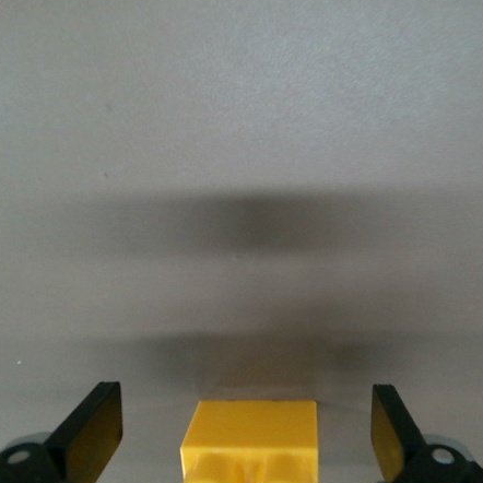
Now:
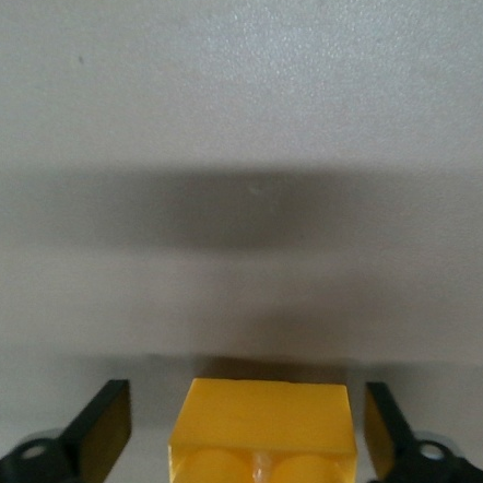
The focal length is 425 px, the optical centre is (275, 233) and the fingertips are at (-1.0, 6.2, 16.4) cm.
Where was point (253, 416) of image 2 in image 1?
[245, 430]
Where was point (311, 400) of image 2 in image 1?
[290, 416]
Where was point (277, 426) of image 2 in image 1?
[262, 437]
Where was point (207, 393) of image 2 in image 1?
[210, 411]
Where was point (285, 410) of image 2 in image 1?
[270, 424]
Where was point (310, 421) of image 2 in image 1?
[288, 432]
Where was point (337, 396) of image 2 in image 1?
[308, 411]
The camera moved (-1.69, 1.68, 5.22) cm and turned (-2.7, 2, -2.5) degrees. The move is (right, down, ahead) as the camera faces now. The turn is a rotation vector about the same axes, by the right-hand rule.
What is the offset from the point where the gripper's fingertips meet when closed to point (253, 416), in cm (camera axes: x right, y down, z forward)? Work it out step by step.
Same point in image 1: (245, 430)
Lens distortion: small
With the camera's turn undone = (245, 430) rotated by (2.7, -2, 2.5) degrees = (223, 405)
Disparity in x = 223 - 253 = -30 px
Pixels from centre = 223 - 275 = -52 px
Depth = (focal length * move right - pixels from centre * move ahead) / disparity = (425 * (-1.69) - (-52) * 5.22) / (-30) = (-718.25 - (-271.44)) / (-30) = -446.81 / (-30) = 14.9 cm
Right of the camera = (x - centre x) * depth / focal length = (253 - 275) * 14.9 / 425 = -0.8 cm
Down from the camera = (y - centre y) * depth / focal length = (416 - 233) * 14.9 / 425 = 6.4 cm
From the fingertips = (right, down, depth) - fingertips = (-0.8, 6.4, 14.9) - (-1.0, 6.2, 16.4) = (0.2, 0.2, -1.5) cm
Between the fingers? yes
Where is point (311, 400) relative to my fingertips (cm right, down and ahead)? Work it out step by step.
Same point in image 1: (290, 416)
Lens distortion: small
With the camera's turn undone = (290, 416) rotated by (2.7, -2, 2.5) degrees = (268, 393)
Disparity in x = 268 - 311 = -43 px
Pixels from centre = 268 - 275 = -7 px
Depth = (focal length * move right - pixels from centre * move ahead) / disparity = (425 * (-1.69) - (-7) * 5.22) / (-43) = (-718.25 - (-36.54)) / (-43) = -681.71 / (-43) = 15.9 cm
Right of the camera = (x - centre x) * depth / focal length = (311 - 275) * 15.9 / 425 = 1.3 cm
Down from the camera = (y - centre y) * depth / focal length = (400 - 233) * 15.9 / 425 = 6.2 cm
From the fingertips = (right, down, depth) - fingertips = (1.3, 6.2, 15.9) - (-1.0, 6.2, 16.4) = (2.3, 0.0, -0.5) cm
Between the fingers? maybe
